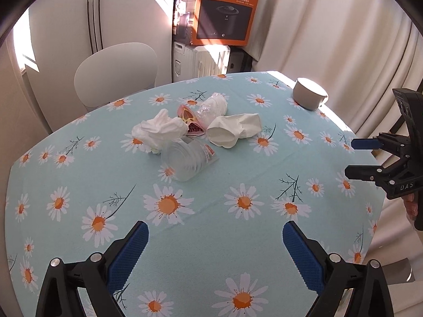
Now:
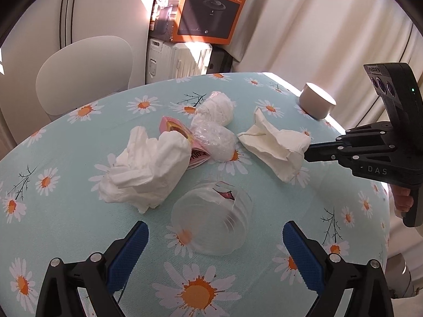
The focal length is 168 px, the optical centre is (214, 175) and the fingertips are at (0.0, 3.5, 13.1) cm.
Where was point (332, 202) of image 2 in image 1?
[298, 171]
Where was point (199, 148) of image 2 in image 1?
[197, 126]
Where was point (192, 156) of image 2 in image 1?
[189, 130]
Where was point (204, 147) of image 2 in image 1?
[201, 126]
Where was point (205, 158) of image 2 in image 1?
[201, 132]
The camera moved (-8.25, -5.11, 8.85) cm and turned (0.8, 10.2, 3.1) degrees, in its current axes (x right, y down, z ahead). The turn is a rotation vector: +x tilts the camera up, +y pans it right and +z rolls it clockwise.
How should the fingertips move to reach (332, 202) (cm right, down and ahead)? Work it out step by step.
In image 1: (298, 171)
Lens distortion: too large to triangulate
Depth ≈ 20.9 cm
Right of the camera ≈ 18.2 cm
Down from the camera ≈ 4.2 cm
Offset = (right, down, depth) - fingertips = (18.2, 4.2, 20.9) - (0.0, 3.5, 13.1) = (18.2, 0.7, 7.8) cm
Would closing now pinch that exact spot? no
